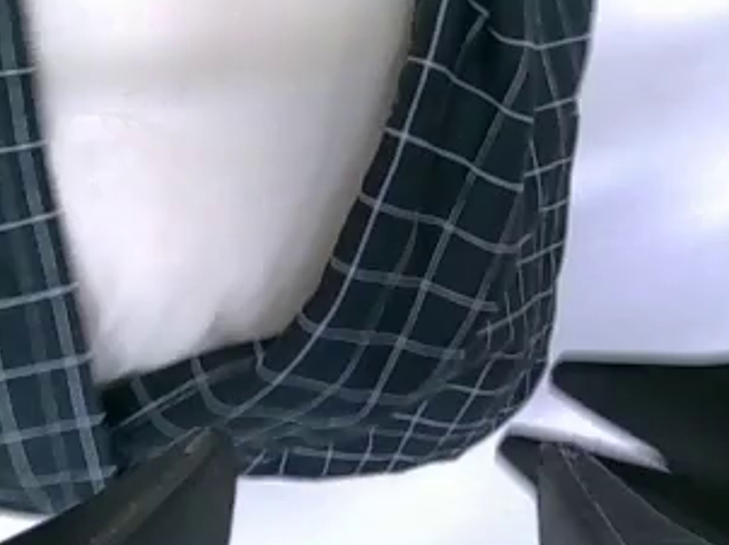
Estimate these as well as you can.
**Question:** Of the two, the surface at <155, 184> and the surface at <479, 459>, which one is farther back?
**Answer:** The surface at <479, 459> is further.

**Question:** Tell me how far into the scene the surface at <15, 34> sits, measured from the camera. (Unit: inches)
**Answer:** The depth is 8.5 inches.

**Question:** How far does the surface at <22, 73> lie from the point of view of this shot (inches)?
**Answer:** The surface at <22, 73> sits about 8.6 inches away.

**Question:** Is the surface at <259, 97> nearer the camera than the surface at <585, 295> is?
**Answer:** yep

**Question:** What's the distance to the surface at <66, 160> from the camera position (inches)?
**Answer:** 9.0 inches.

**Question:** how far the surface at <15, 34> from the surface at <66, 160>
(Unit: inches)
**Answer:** Roughly 1.2 inches.

